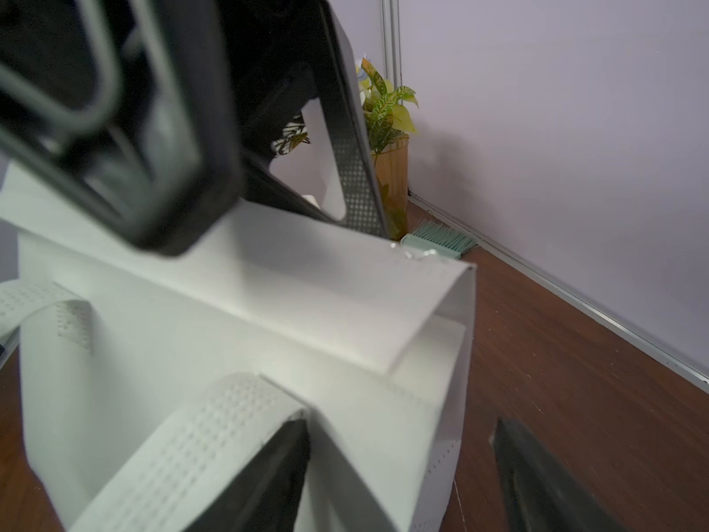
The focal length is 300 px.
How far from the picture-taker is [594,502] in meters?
0.058

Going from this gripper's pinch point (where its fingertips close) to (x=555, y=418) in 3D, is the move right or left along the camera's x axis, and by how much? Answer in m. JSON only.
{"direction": "right", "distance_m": 0.191}

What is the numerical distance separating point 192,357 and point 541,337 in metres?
0.396

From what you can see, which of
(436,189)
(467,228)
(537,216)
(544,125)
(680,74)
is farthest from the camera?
(436,189)

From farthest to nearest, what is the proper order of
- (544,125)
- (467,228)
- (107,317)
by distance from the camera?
(467,228) → (544,125) → (107,317)

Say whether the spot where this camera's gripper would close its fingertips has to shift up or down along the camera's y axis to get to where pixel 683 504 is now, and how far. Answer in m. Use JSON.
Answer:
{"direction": "down", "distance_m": 0.124}

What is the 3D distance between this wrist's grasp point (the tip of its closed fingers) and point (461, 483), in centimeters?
21.8

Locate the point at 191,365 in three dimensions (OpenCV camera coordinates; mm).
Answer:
(-54, 31, 107)

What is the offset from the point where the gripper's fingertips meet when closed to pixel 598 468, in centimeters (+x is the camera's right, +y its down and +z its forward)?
(20.2, 11.4, 14.2)

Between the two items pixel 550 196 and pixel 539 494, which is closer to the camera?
pixel 539 494

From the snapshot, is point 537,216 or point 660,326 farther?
point 537,216

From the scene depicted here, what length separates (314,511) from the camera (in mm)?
88

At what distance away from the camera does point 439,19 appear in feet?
1.610

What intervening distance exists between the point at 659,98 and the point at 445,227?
37.6 cm

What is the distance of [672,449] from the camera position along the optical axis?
0.768 ft

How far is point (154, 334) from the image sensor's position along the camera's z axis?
0.374ft

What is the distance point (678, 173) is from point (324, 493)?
0.407 meters

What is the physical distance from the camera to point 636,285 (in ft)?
1.080

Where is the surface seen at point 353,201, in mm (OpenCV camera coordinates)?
(0, -18, 91)

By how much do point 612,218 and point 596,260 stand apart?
0.059 metres

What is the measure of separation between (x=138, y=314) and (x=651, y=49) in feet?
1.461

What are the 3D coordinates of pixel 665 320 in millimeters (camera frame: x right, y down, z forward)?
(367, 60, 311)

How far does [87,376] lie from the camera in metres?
0.139

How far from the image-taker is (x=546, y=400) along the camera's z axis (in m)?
0.295

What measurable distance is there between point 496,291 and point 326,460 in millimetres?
436

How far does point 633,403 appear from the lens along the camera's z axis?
0.273 meters

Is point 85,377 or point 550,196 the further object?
point 550,196
